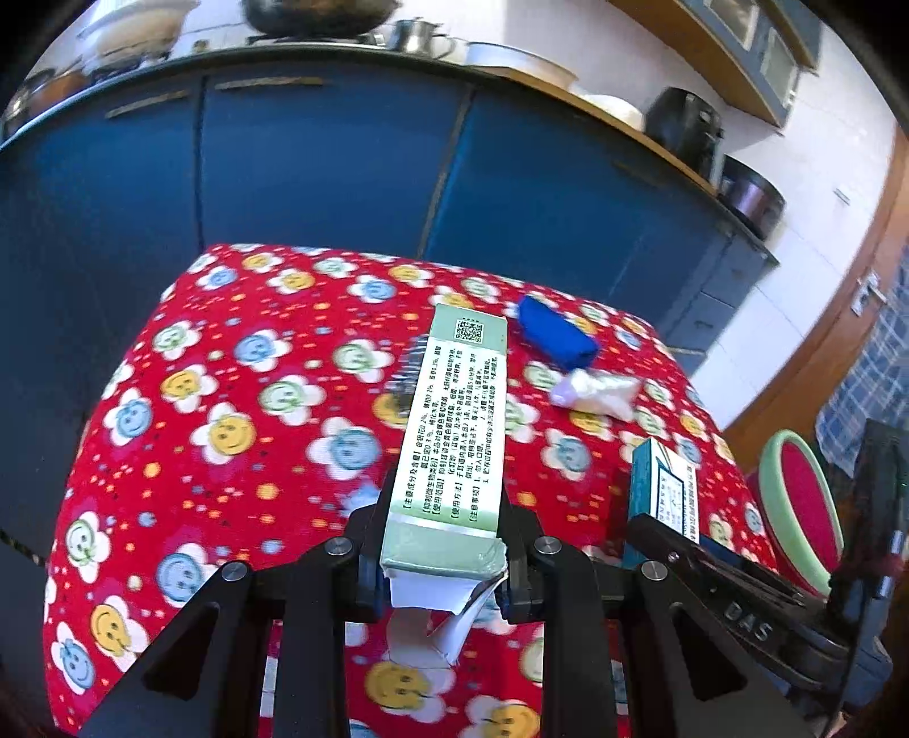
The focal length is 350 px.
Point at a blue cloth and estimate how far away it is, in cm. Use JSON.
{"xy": [563, 342], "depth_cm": 27.4}
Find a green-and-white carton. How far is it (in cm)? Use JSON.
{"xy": [440, 549], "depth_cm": 7.0}
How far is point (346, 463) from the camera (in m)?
0.185
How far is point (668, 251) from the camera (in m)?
0.692
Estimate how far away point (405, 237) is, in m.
0.541
